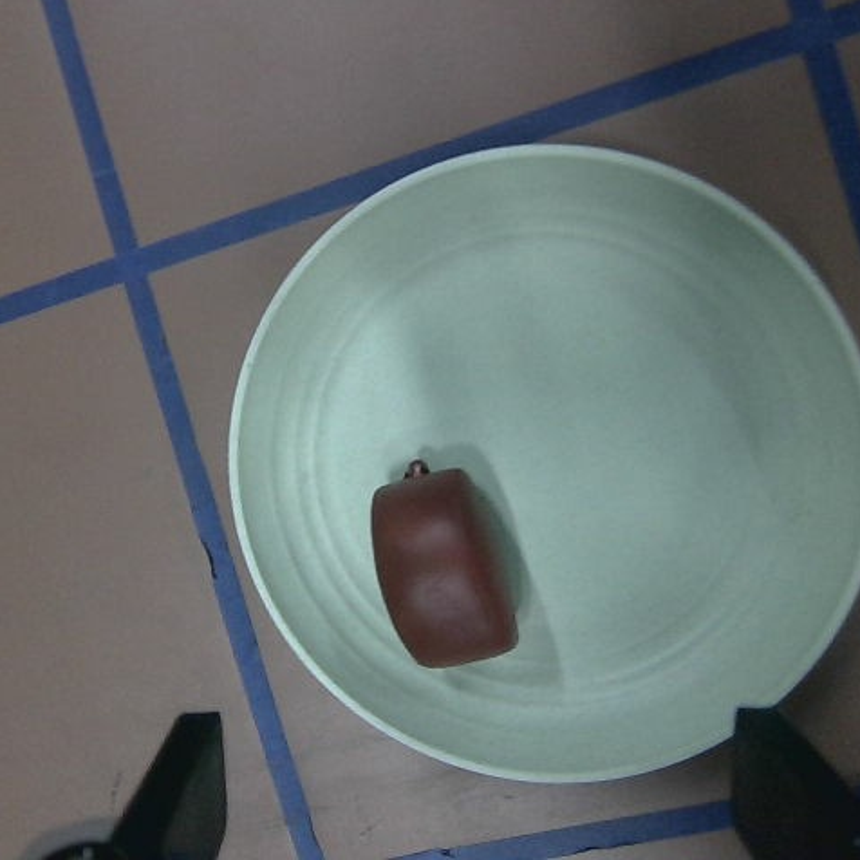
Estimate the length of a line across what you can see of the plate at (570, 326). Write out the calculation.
Actual span ~ 19.9 cm
Opposite edges: (556, 147), (556, 781)
Span in the image = 781 - 147 = 634 px
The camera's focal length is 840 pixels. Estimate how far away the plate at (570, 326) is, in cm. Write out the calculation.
Distance = focal length * actual span / span in the image = 840 * 19.9 / 634 = 26.4 cm
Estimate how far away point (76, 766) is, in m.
0.328
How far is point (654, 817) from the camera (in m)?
0.289
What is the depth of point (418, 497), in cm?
26.3
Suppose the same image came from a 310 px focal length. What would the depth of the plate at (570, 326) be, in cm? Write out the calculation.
Distance = focal length * actual span / span in the image = 310 * 19.9 / 634 = 9.7 cm
